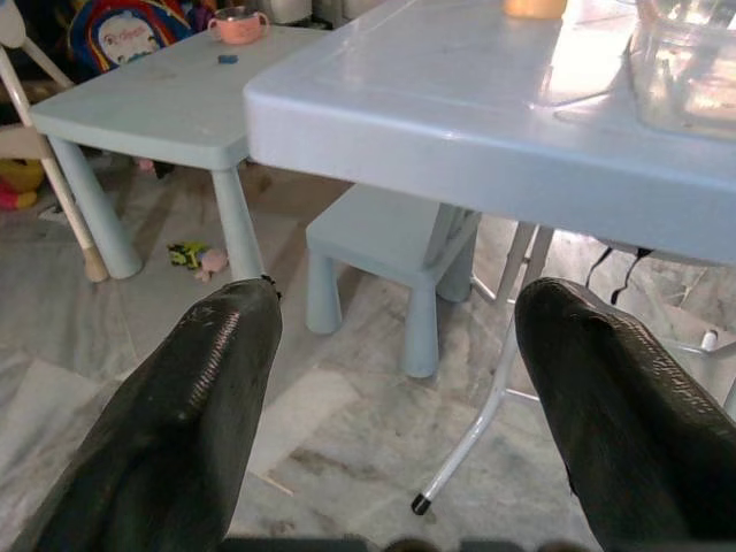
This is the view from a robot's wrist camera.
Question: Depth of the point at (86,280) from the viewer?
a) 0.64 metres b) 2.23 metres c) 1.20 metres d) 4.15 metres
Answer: c

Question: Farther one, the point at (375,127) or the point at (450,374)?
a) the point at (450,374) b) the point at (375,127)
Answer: a

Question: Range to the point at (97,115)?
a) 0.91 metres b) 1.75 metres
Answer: a

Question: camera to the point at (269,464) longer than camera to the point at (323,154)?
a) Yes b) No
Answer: a

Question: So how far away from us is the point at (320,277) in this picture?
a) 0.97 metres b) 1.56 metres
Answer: a

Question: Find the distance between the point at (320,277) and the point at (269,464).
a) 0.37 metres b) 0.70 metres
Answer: a

